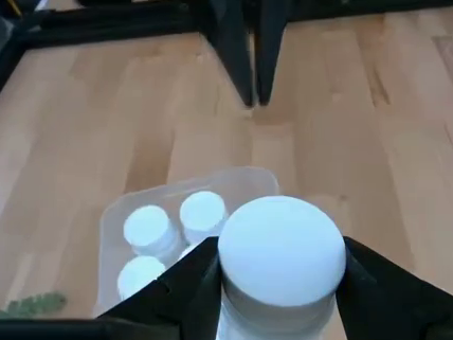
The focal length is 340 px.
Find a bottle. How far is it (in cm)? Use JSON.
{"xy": [281, 239], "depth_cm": 9.6}
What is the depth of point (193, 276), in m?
0.076
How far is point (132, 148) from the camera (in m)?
0.411
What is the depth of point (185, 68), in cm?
48.5
